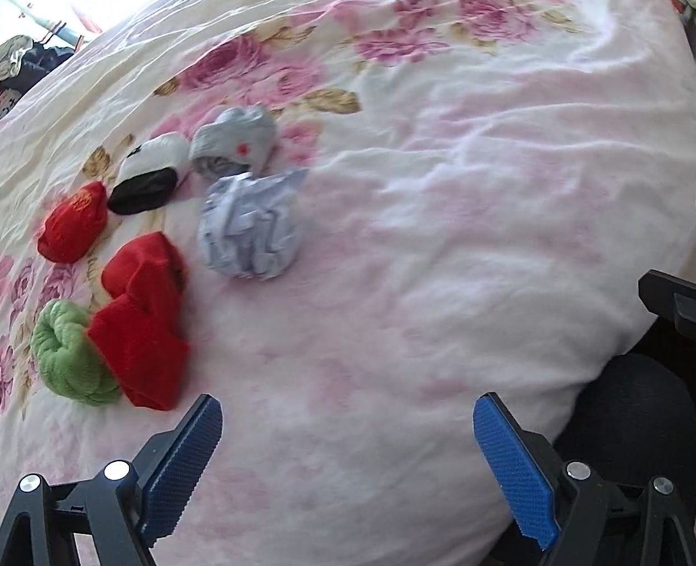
- deeper object, the green roll @ 67,361 vs the point at 515,117: the point at 515,117
- farther of the bed @ 410,229 and the point at 401,16: the point at 401,16
- the crumpled pale wad @ 253,229 observed depth: 0.177 m
